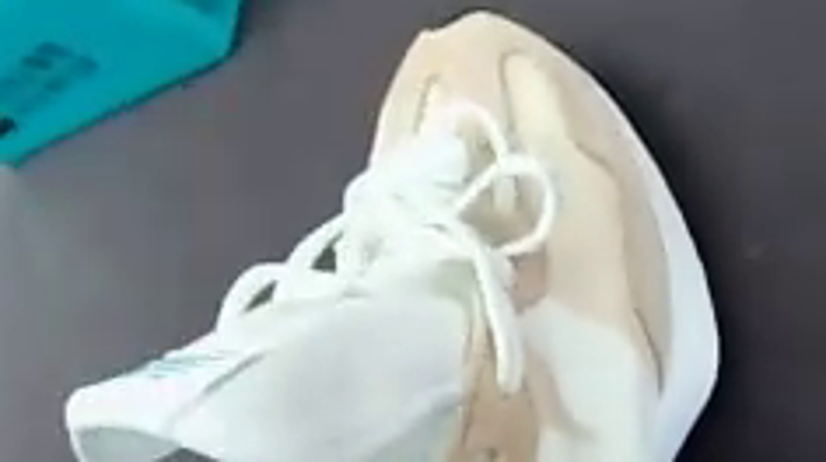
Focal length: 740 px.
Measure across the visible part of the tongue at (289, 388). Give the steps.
Physical size ≈ 8.1 cm
Edge pixels: (69, 409), (463, 373)
Apparent size = √((463 − 69)² + (409 − 373)²) = 396 px
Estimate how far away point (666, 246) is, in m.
0.21
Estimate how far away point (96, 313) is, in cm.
47.2
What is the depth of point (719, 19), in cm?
23.4
